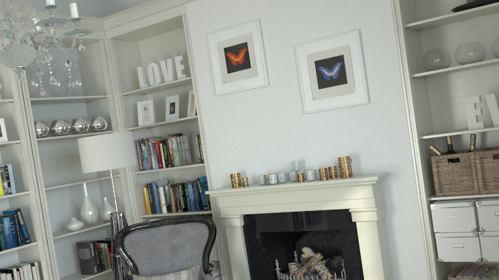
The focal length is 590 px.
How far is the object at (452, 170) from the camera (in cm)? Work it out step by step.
Opposite edges: (432, 172), (476, 172)
Actual span ~ 29.1 cm
Span in the image = 476 - 432 = 44 px
Depth = focal length * actual span / span in the image = 590 * 29.1 / 44 = 390.2 cm
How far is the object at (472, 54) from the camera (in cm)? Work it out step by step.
Opposite edges: (454, 55), (485, 50)
Actual span ~ 20.0 cm
Span in the image = sqrt((485 - 454)**2 + (55 - 50)**2) = 31 px
Depth = focal length * actual span / span in the image = 590 * 20.0 / 31 = 380.6 cm
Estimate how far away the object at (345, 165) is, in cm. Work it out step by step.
Opposite edges: (344, 156), (346, 177)
Actual span ~ 14.7 cm
Span in the image = sqrt((346 - 344)**2 + (177 - 156)**2) = 21 px
Depth = focal length * actual span / span in the image = 590 * 14.7 / 21 = 413.0 cm
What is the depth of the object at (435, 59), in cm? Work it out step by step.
Opposite edges: (422, 59), (451, 59)
Actual span ~ 18.5 cm
Span in the image = 451 - 422 = 29 px
Depth = focal length * actual span / span in the image = 590 * 18.5 / 29 = 376.4 cm
